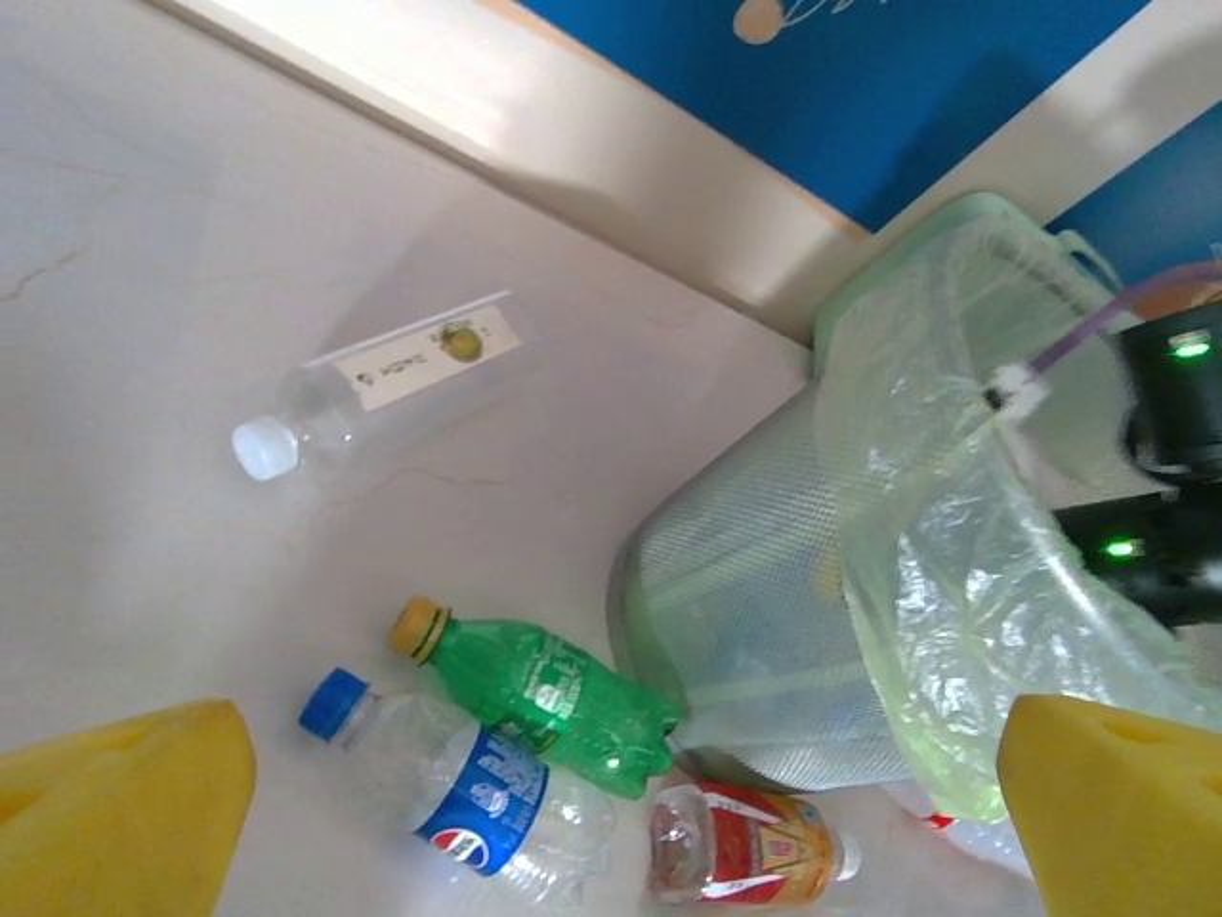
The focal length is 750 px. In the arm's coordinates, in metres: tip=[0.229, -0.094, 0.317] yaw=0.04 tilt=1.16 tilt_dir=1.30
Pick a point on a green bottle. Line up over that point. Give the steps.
Green bottle: at (545, 692)
Where the gripper would land: (196, 908)
Error right in the image ~ 0.123 m
Error up in the image ~ 0.093 m
Image right, in the arm's axes = (cos(yaw), sin(yaw)) = (cos(0.04), sin(0.04)) = (0.999, 0.040)
Image up, in the arm's axes = (-sin(yaw), cos(yaw)) = (-0.040, 0.999)
Move = error right * image right + error up * image up = 0.123 * (0.999, 0.040) + 0.093 * (-0.040, 0.999) = (0.119, 0.098) m
Goal = tip + move = (0.229, -0.094) + (0.119, 0.098) = (0.348, 0.004) m
Distance to move = sqrt(0.119**2 + 0.098**2) = 0.154 m
Lined up before moving (within 0.02 m)? 0.154 >= 0.02, so no
